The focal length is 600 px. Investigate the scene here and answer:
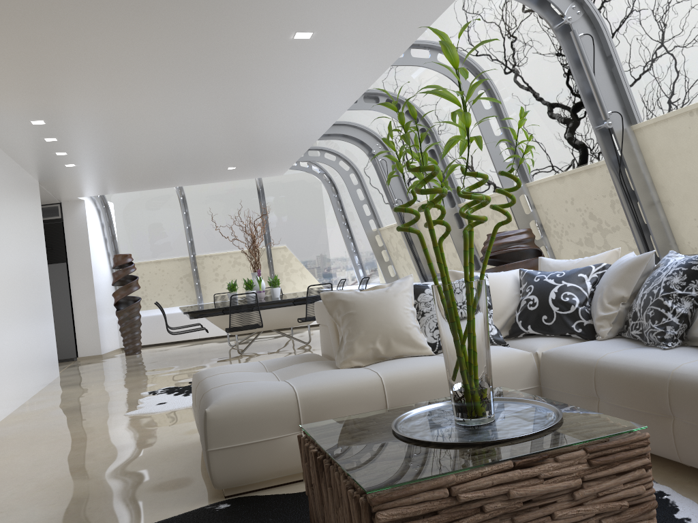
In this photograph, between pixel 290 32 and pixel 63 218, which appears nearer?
pixel 290 32

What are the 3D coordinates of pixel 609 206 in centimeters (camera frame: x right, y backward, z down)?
(233, -540, -49)

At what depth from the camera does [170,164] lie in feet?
29.1

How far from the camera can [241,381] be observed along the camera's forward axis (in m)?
3.41

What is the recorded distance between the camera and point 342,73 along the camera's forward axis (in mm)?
5733

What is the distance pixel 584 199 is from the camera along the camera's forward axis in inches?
223

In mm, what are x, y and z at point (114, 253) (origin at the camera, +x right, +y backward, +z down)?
(-4701, -12102, -157)

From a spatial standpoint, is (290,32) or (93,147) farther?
(93,147)

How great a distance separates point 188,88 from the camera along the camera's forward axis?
563 cm

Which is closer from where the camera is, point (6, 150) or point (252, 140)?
point (6, 150)

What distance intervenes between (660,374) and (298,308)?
6.35 m

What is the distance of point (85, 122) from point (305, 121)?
245 centimetres

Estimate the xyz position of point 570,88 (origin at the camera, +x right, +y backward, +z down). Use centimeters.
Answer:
(196, -535, -154)

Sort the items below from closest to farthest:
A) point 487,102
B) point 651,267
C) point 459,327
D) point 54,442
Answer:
point 459,327 → point 651,267 → point 54,442 → point 487,102

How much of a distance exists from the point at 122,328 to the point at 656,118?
917 cm

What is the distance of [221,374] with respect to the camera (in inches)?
148

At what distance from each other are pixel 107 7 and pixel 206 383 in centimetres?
249

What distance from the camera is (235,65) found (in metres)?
5.18

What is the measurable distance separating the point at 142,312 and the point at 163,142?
5.66m

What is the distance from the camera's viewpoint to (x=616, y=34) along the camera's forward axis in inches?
185

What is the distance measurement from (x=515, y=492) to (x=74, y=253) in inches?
426

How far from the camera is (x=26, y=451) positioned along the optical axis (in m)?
4.42

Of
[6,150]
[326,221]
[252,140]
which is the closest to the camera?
[6,150]
